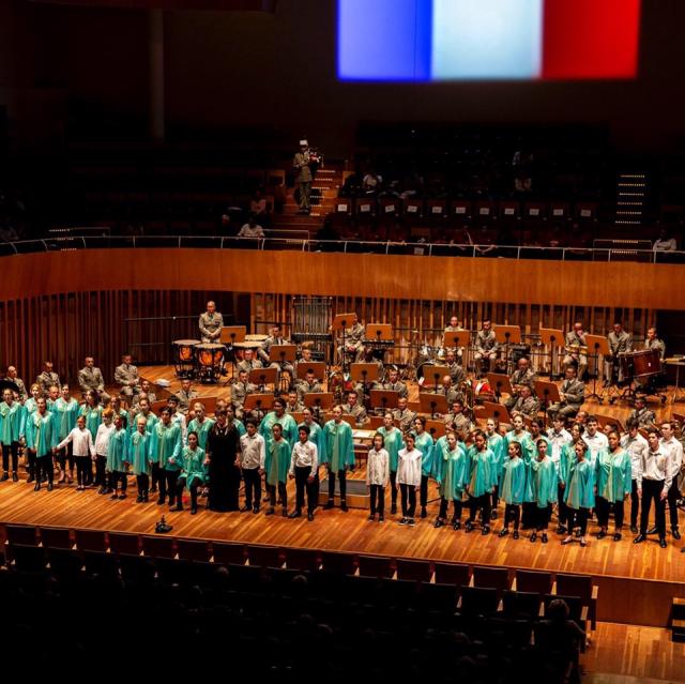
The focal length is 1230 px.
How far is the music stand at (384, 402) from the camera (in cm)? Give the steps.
Opposite edges: (369, 396), (399, 396)
Physical span ≈ 36.2 cm
Span in pixels = 399 − 369 = 30 px
Depth = focal length × physical span / span in pixels = 1230 × 36.2 / 30 = 1484.2 cm
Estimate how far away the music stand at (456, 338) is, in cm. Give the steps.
Opposite edges: (442, 340), (470, 340)
Physical span ≈ 38.1 cm
Span in pixels = 470 − 442 = 28 px
Depth = focal length × physical span / span in pixels = 1230 × 38.1 / 28 = 1673.7 cm
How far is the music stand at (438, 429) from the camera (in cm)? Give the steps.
Opposite edges: (428, 420), (439, 437)
Physical span ≈ 23.1 cm
Span in pixels = √((439 − 428)² + (437 − 420)²) = 20 px
Depth = focal length × physical span / span in pixels = 1230 × 23.1 / 20 = 1420.7 cm
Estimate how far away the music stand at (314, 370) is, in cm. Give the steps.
Opposite edges: (295, 369), (325, 371)
Physical span ≈ 39.2 cm
Span in pixels = √((325 − 295)² + (371 − 369)²) = 30 px
Depth = focal length × physical span / span in pixels = 1230 × 39.2 / 30 = 1607.2 cm
